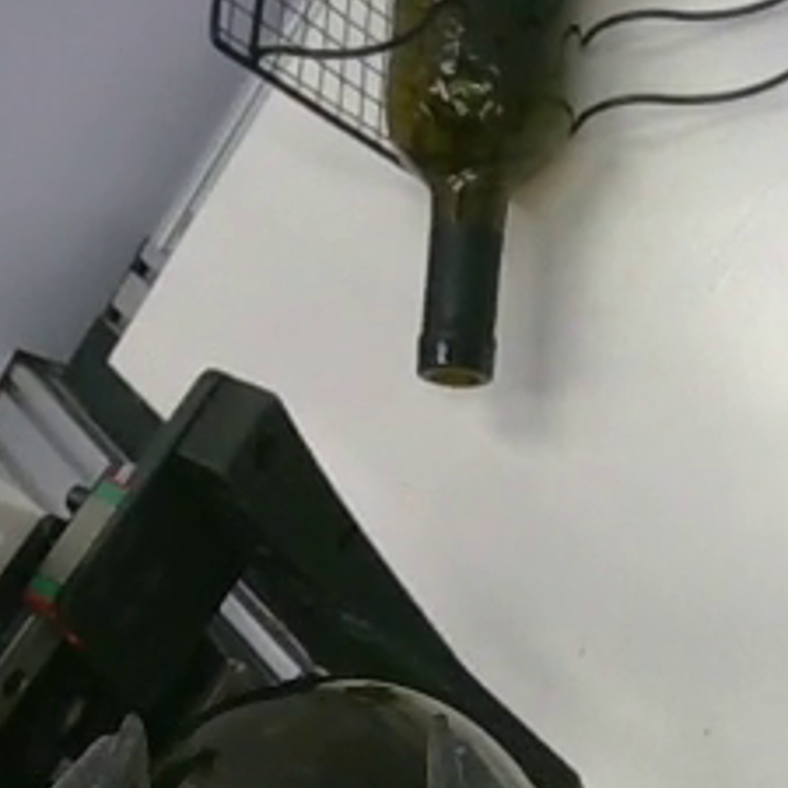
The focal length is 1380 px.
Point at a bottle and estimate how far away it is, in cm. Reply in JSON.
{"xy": [474, 75], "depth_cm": 51.2}
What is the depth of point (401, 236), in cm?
61.6
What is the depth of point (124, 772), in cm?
13.4
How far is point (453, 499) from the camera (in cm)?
57.6
